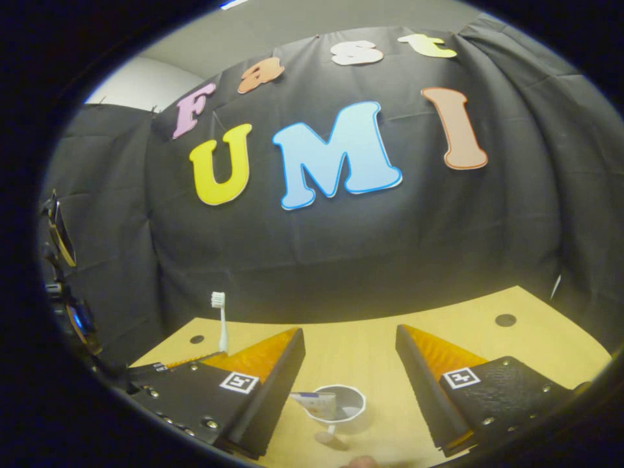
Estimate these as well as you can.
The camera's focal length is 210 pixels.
the spot at pixel (517, 181) distance to camera	368 mm
viewer distance to the spot at pixel (232, 256)	716 mm
the spot at pixel (224, 216) vs the spot at pixel (397, 189) closest	the spot at pixel (397, 189)
the spot at pixel (335, 269) range from camera	581 mm
the spot at pixel (353, 136) range from camera	548 mm
the spot at pixel (232, 256) to the spot at pixel (224, 216) straight line	166 mm
